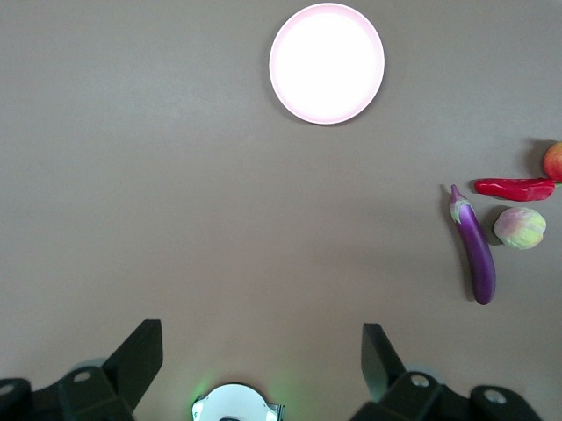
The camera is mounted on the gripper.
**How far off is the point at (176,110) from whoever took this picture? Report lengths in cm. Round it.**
64 centimetres.

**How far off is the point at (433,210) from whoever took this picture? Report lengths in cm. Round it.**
66 centimetres.

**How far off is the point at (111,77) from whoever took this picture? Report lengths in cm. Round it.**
63 centimetres.

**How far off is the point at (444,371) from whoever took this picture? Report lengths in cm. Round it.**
73 centimetres.

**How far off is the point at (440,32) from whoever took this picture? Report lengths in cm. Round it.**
60 centimetres.

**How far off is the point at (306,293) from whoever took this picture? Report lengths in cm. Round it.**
70 centimetres.

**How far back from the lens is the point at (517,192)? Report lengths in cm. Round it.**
61 centimetres.

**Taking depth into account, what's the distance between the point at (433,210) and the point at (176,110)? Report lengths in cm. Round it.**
53 centimetres.

